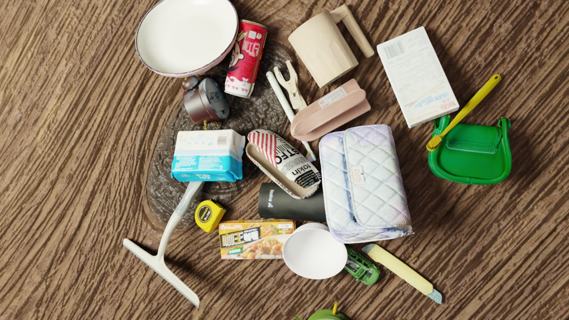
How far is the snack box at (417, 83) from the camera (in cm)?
69.3
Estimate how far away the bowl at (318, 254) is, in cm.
76.4
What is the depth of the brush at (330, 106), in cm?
72.0
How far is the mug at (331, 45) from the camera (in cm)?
71.4
